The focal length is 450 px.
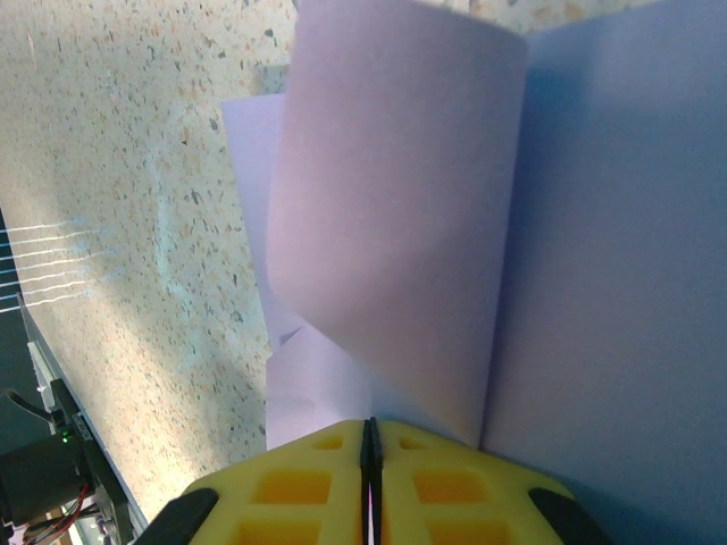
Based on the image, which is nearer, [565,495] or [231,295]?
[565,495]

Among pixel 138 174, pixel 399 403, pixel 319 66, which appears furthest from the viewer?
pixel 138 174

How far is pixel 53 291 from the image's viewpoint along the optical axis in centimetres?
37.4

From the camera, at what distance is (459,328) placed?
0.067m

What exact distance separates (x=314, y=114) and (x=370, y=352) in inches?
1.46

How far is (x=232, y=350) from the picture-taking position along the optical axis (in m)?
0.140

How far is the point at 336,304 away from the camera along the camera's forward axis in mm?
70

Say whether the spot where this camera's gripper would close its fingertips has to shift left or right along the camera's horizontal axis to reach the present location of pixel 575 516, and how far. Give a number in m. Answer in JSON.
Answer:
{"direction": "right", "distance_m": 0.025}

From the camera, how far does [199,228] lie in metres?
0.137

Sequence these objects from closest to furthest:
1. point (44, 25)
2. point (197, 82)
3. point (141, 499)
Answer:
point (197, 82) < point (44, 25) < point (141, 499)

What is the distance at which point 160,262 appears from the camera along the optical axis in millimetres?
169

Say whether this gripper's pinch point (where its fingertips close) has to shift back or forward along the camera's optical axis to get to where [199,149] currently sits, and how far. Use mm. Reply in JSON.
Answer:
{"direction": "forward", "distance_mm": 32}

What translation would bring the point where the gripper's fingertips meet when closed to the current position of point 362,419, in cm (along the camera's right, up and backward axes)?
(-0.2, 0.3, -0.4)

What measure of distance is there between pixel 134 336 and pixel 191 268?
9.8 centimetres

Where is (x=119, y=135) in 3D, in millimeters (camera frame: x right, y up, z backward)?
(-95, 55, -171)

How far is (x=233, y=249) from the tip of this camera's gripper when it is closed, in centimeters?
6.5

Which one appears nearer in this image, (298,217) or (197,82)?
(298,217)

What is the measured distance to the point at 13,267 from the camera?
1.883 feet

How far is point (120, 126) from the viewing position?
16.7 cm

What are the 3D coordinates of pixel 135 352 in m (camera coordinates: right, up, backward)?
(-0.118, -0.039, -0.226)

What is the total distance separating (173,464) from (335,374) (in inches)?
6.75

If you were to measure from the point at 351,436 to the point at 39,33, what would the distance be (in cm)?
26.1

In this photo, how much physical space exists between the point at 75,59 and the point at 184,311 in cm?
12.3

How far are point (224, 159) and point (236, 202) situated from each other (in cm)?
1.2

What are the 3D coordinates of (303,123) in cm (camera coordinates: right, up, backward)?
(-0.9, 2.1, -6.2)

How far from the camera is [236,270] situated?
126 mm
